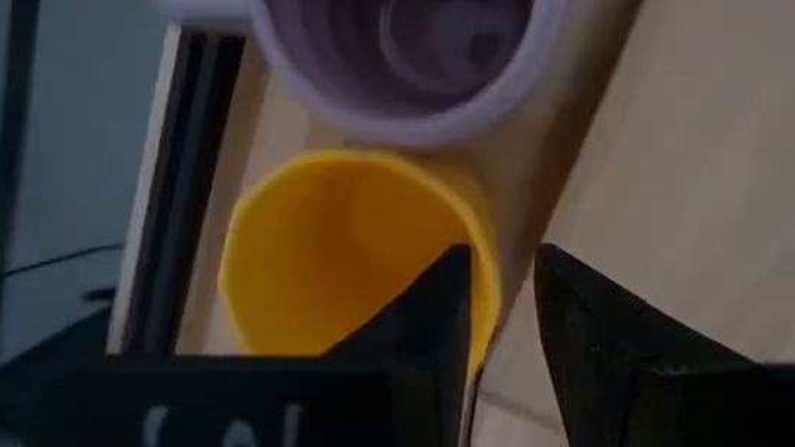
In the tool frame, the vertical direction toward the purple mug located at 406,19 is up.
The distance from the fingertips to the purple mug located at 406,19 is 13.1 cm.
